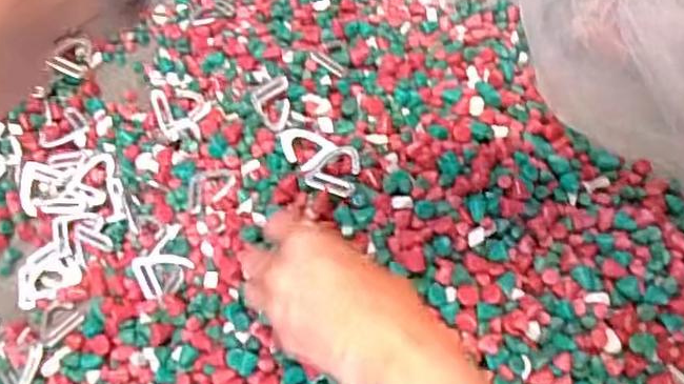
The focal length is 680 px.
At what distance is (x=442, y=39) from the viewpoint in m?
0.61

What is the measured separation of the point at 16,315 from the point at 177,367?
153 mm

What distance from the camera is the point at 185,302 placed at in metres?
0.50

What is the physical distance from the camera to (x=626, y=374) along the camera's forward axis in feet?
1.47

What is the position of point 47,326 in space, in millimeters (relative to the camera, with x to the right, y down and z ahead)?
(-225, 103, 522)

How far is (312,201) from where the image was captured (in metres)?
0.48

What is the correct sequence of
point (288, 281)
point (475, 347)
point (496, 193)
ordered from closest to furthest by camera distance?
1. point (288, 281)
2. point (475, 347)
3. point (496, 193)

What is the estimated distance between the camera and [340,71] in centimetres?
56.7

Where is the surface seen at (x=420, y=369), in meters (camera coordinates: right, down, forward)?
(0.035, 0.080, 0.310)

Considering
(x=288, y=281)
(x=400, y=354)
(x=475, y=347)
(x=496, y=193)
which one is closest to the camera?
(x=400, y=354)

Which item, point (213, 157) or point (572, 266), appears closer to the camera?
point (572, 266)

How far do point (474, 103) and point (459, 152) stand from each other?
66 mm

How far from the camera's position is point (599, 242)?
0.48 meters

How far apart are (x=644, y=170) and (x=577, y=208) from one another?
7.5 centimetres

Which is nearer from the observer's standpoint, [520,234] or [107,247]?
[520,234]

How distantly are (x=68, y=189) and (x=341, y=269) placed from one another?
0.32 metres

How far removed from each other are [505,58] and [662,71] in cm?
14.4

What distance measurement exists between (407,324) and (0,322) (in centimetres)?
36.7

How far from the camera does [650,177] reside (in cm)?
53.0

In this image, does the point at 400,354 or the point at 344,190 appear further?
the point at 344,190

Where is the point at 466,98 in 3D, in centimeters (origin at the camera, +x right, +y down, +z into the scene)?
(10.1, -7.6, 55.2)

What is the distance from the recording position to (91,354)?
1.665ft

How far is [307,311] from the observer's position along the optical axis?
0.35 metres
